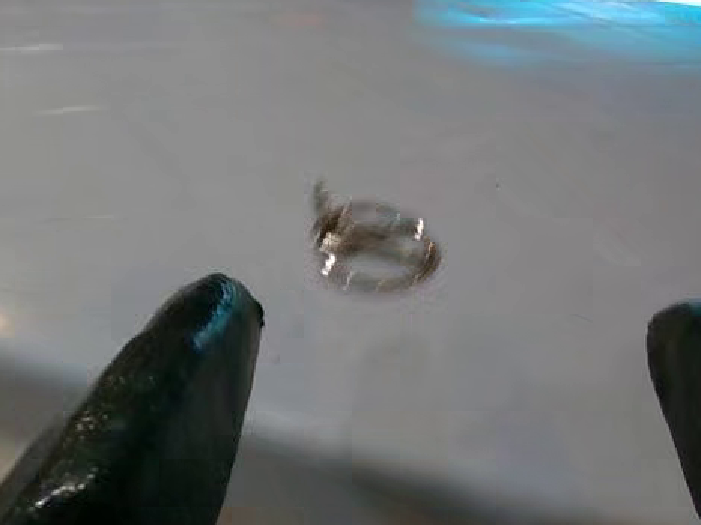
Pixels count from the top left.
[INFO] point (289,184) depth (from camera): 0.268 m.
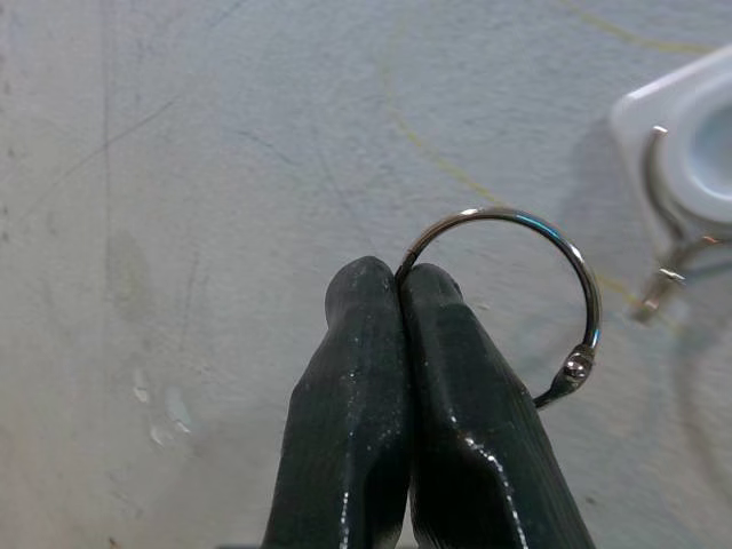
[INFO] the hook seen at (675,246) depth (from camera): 0.108 m.
